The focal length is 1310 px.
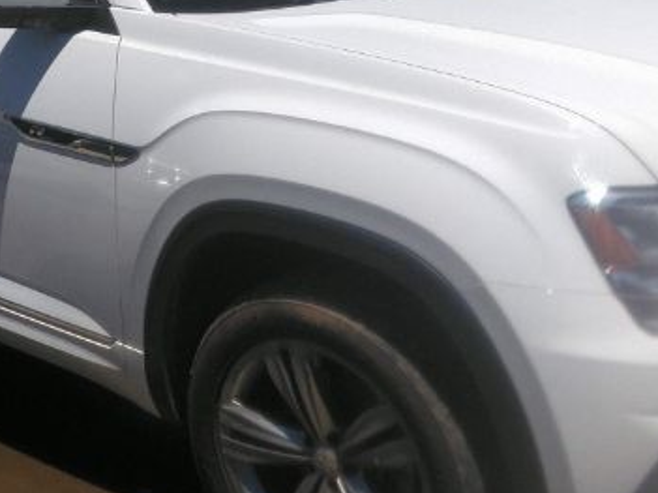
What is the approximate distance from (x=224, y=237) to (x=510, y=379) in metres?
0.75

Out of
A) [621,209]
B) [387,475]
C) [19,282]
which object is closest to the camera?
[621,209]

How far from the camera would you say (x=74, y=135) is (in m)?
3.12

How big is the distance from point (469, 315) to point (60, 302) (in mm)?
1269

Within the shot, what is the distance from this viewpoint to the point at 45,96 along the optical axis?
125 inches

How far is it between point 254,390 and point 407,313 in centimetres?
51

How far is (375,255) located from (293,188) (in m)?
0.24

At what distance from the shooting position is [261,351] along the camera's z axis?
2912mm

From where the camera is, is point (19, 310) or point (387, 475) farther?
point (19, 310)

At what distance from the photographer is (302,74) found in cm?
277

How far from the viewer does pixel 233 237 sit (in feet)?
9.42

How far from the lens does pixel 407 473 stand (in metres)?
2.78

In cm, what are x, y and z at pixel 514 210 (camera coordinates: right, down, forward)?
(34, -7, 243)

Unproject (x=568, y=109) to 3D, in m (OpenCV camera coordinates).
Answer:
(0.45, -0.26, 2.48)

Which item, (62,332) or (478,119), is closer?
(478,119)

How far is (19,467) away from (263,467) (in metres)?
1.09

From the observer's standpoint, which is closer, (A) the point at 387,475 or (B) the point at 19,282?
(A) the point at 387,475

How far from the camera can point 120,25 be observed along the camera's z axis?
10.2ft

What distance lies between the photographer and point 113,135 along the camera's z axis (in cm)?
303

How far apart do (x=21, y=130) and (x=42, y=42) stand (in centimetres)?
23

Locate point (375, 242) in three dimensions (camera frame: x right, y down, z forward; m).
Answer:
(0.09, -0.01, 2.58)

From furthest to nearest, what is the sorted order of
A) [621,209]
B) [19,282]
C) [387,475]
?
[19,282]
[387,475]
[621,209]

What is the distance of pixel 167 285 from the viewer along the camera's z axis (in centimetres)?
301
